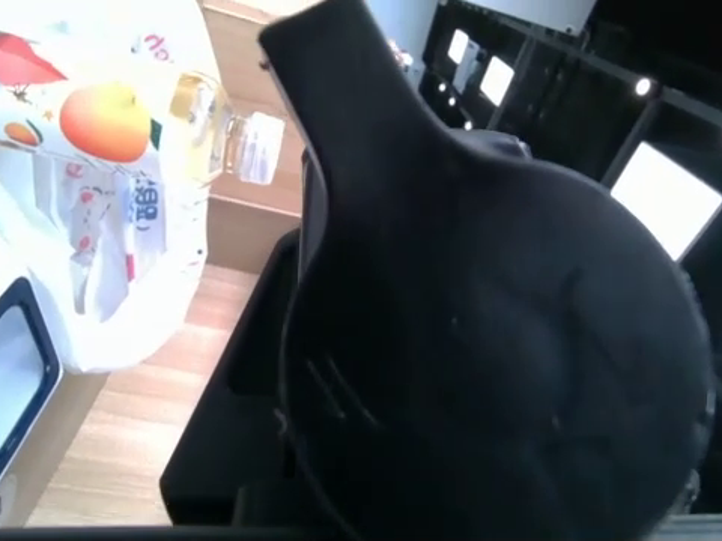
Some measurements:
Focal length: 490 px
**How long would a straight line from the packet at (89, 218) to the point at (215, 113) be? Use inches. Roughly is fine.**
They're about 11 inches apart.

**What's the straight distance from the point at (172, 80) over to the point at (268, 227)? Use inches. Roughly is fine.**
Roughly 26 inches.

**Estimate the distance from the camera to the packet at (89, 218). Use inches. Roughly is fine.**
Its depth is about 18 inches.

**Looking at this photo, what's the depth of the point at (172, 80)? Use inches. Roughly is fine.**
It's 10 inches away.

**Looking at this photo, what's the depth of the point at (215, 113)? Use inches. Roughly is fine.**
Approximately 10 inches.

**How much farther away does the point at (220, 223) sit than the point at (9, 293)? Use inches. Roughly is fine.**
Depth difference is 25 inches.

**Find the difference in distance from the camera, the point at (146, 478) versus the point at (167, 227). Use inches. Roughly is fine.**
Close to 3 inches.

